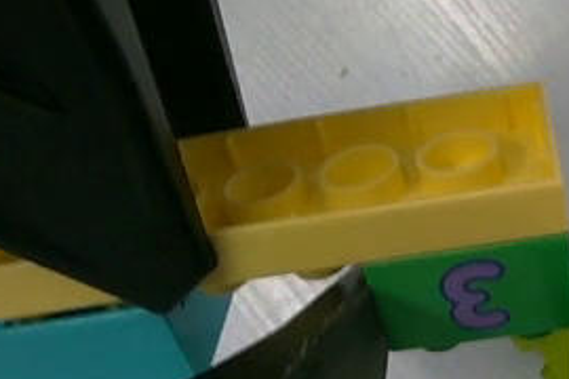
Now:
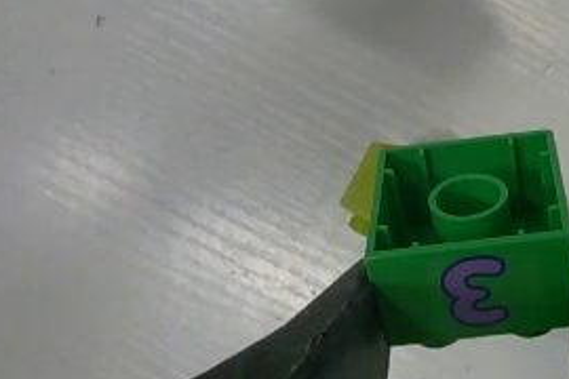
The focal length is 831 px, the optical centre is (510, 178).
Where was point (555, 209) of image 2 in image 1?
moved
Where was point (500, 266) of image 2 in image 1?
moved
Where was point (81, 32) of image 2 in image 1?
[324, 74]
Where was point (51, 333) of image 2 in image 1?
hidden
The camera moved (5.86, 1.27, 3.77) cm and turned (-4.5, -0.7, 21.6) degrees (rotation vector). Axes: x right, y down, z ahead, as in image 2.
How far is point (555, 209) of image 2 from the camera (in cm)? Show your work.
Same point in image 1: it moved, so can't triangulate
Depth ≈ 13.6 cm
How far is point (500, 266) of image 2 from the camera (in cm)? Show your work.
Same point in image 1: it moved, so can't triangulate
Depth ≈ 12.9 cm
